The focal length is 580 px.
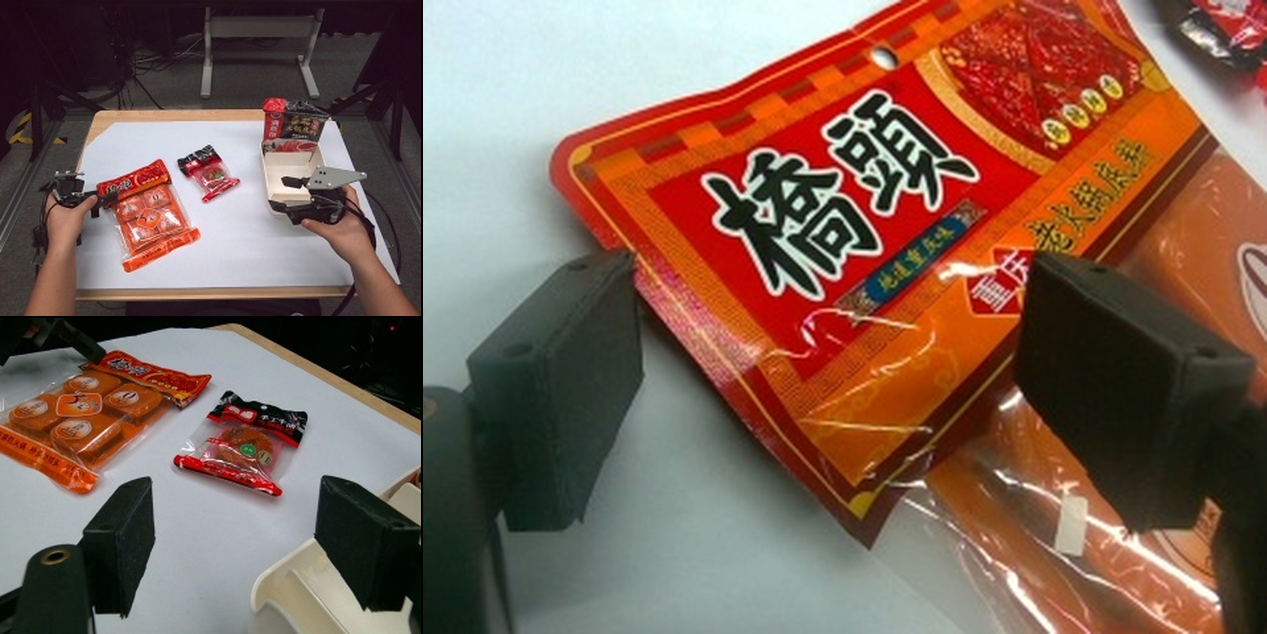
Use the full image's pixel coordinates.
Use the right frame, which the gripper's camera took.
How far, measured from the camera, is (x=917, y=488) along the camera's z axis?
0.105m

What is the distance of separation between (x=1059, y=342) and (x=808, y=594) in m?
0.058

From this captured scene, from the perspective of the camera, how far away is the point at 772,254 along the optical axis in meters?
0.111

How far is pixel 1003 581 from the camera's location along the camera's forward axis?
10.7cm

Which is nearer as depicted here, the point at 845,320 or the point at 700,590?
the point at 700,590

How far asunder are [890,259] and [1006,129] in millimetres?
57

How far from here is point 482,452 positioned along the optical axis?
0.202 feet

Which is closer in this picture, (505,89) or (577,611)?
(577,611)

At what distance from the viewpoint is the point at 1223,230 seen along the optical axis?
0.159 meters

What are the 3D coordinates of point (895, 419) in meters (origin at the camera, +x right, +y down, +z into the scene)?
(0.009, 0.018, 0.105)

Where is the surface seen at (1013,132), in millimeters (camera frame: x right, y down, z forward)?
(43, -47, 154)

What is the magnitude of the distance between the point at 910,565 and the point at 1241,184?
144mm

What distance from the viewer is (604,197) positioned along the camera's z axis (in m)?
0.100

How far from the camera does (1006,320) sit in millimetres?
122

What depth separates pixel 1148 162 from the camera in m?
0.164

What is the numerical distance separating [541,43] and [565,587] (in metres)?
0.101
